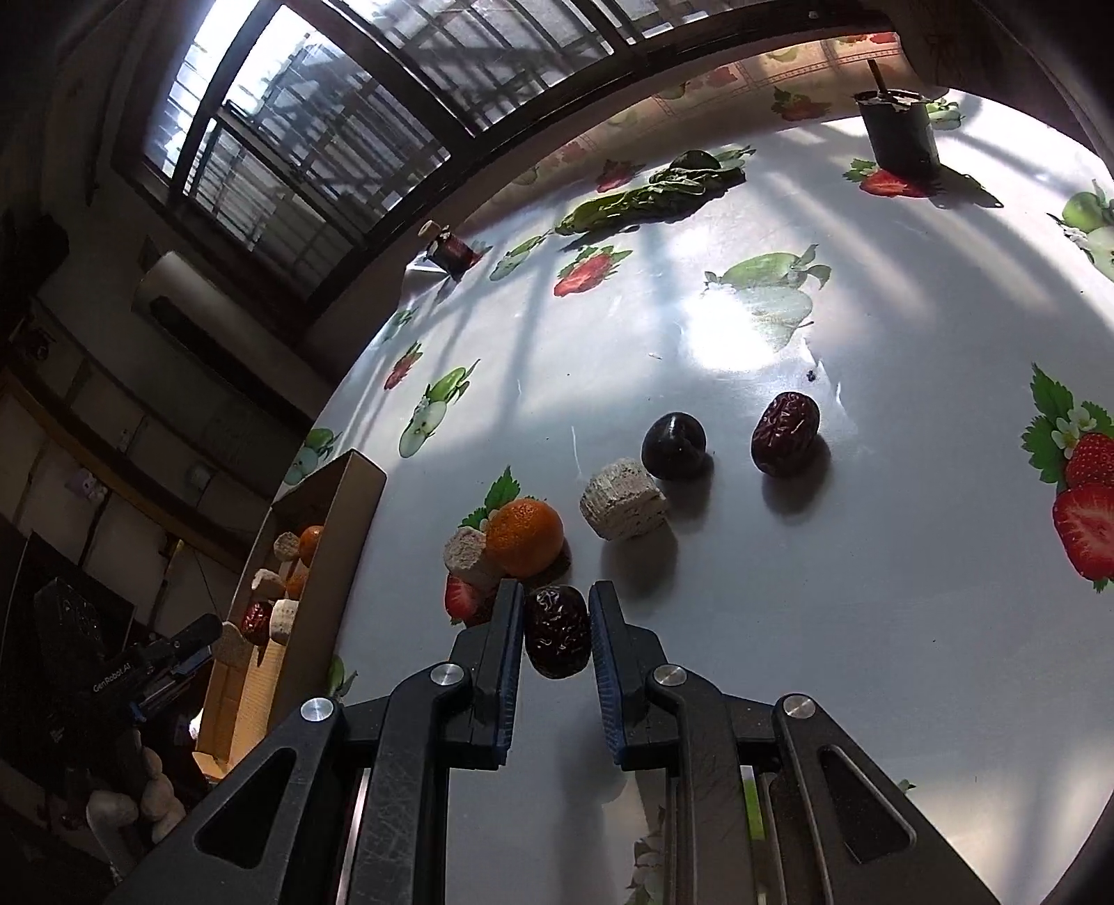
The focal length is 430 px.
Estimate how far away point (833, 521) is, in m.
0.12
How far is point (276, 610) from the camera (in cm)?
25.8
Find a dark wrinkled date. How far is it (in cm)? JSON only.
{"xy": [787, 429], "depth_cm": 12.5}
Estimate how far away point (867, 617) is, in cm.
9.4
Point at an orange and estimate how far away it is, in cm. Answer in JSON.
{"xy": [523, 532], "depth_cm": 16.6}
